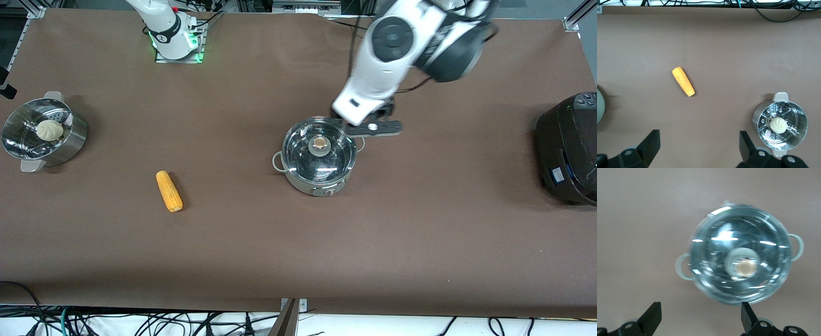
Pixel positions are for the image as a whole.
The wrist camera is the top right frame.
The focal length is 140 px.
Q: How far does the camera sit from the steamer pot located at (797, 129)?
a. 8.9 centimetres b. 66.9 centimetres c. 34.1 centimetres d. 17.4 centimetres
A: b. 66.9 centimetres
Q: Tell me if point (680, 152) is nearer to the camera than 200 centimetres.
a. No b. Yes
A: b. Yes
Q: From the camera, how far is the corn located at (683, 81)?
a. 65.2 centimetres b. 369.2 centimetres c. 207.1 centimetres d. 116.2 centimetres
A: a. 65.2 centimetres
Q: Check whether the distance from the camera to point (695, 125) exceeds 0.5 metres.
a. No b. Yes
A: b. Yes
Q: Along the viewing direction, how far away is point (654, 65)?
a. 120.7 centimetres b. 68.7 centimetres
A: b. 68.7 centimetres
